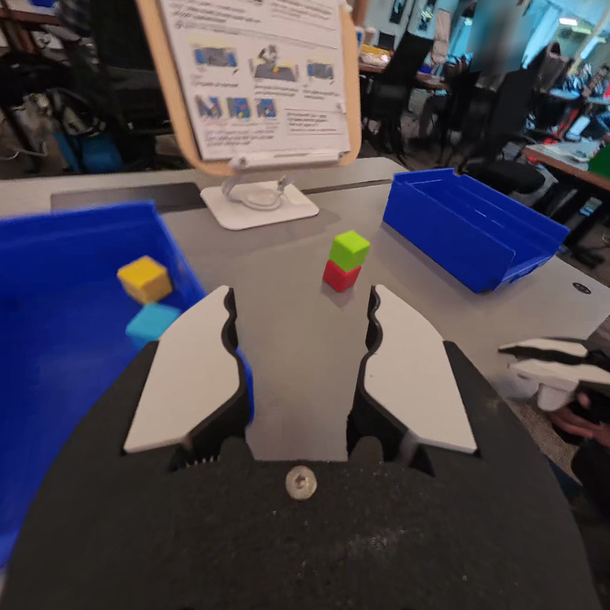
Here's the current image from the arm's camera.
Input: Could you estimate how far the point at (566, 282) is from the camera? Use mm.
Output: The camera is 553 mm from the point at (566, 282).
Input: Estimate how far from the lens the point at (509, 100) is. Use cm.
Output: 176.9 cm, roughly.
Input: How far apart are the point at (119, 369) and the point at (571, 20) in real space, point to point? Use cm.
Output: It comes to 818.9 cm.
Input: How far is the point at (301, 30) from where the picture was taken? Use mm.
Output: The camera is 389 mm from the point at (301, 30).
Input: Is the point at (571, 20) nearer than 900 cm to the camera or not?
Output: Yes.
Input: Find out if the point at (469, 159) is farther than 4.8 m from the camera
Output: No.
